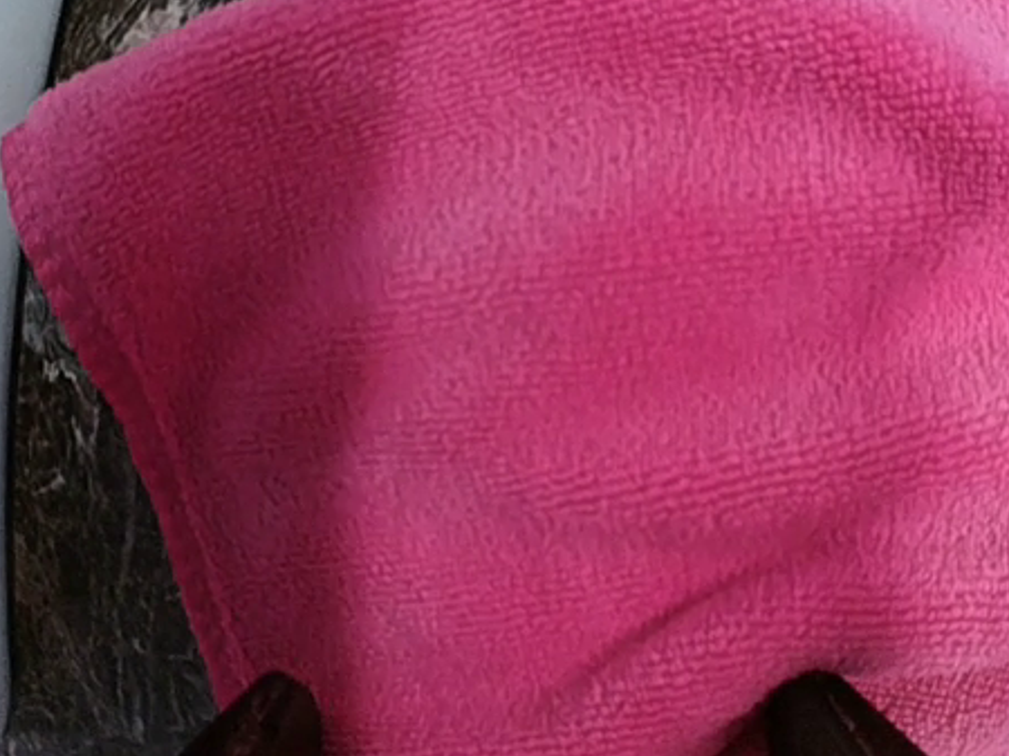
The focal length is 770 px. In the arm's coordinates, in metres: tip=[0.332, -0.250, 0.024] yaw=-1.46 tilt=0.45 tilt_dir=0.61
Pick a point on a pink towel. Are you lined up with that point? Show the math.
Pink towel: pixel (617, 326)
Where the gripper would land: (544, 708)
Error right in the image ≈ 0.010 m
Error up in the image ≈ 0.051 m
Image right, in the arm's axes = (cos(yaw), sin(yaw)) = (cos(-1.46), sin(-1.46)) = (0.111, -0.994)
Image up, in the arm's axes = (-sin(yaw), cos(yaw)) = (0.994, 0.111)
Move = error right × image right + error up × image up = 0.010 × (0.111, -0.994) + 0.051 × (0.994, 0.111) = (0.052, -0.004) m
Goal = tip + move = (0.332, -0.250) + (0.052, -0.004) = (0.384, -0.254) m
Length of the move = √(0.052² + (-0.004)²) = 0.052 m
Lined up (within 0.02 m)? 0.052 ≥ 0.02, so no
